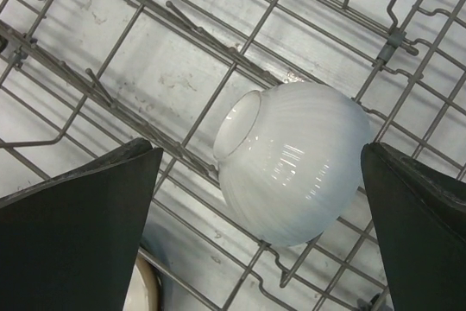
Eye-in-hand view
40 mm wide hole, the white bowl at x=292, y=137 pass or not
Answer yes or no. No.
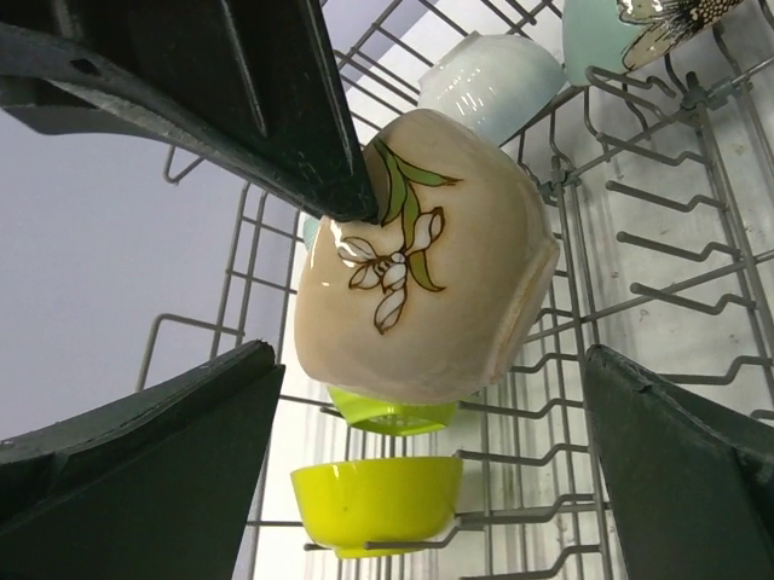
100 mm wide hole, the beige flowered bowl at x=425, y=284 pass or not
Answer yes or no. Yes.
